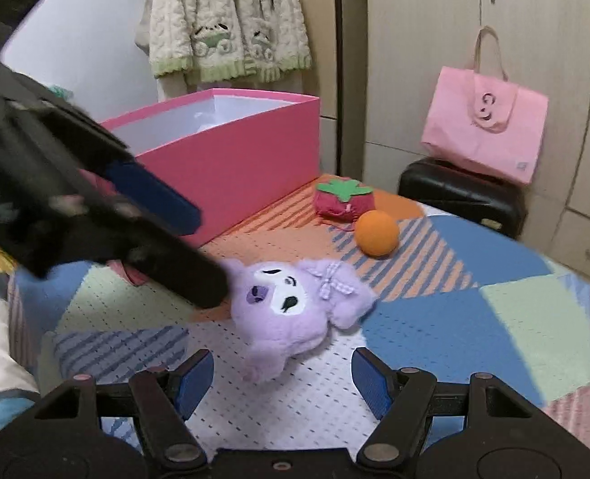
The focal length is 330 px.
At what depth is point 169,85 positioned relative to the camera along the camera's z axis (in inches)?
36.75

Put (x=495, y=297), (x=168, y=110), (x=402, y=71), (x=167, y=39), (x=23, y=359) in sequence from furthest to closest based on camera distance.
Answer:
1. (x=402, y=71)
2. (x=167, y=39)
3. (x=168, y=110)
4. (x=495, y=297)
5. (x=23, y=359)

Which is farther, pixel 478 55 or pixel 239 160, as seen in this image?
pixel 478 55

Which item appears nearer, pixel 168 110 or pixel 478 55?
pixel 168 110

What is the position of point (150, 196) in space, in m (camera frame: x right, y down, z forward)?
(-0.074, -0.024, 0.163)

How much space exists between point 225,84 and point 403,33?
0.623 m

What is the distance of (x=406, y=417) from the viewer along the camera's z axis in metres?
0.067

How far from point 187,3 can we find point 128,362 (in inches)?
40.22

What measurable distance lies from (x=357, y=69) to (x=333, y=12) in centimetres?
26.7

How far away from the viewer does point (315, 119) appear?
1.320ft

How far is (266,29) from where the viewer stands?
100.9cm

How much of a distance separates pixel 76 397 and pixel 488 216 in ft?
2.852

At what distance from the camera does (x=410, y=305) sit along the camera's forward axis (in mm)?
248

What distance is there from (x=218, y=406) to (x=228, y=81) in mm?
1124

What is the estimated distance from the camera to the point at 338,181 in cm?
34.9

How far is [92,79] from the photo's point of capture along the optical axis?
118.6 cm

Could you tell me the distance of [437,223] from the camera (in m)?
0.354

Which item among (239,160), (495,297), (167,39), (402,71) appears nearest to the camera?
(495,297)

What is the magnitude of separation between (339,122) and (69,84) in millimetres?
1170

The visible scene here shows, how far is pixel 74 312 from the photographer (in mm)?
241

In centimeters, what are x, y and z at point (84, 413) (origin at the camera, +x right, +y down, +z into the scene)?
(-4.8, 3.8, 5.8)

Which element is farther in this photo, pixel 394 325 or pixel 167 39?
pixel 167 39

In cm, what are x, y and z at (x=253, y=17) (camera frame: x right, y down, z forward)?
(-12.8, -76.3, 95.5)
